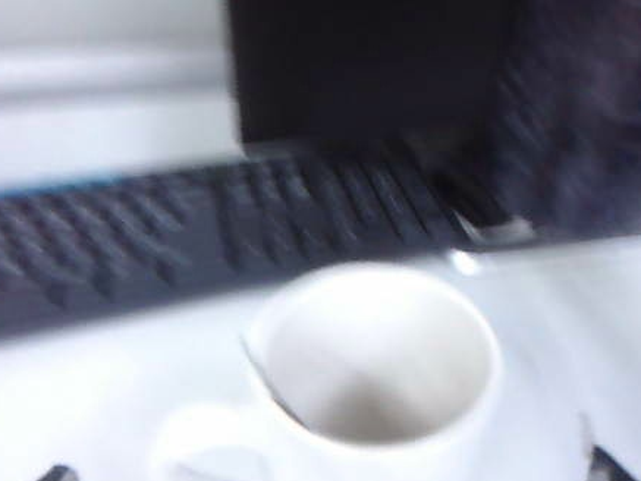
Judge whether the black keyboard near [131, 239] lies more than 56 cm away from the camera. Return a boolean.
False
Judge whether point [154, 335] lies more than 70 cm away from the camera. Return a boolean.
False
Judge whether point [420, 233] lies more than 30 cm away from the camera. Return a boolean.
True
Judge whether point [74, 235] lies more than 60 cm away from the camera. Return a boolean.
False
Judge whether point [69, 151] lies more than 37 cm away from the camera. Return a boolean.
True
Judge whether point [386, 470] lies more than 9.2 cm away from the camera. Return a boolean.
True
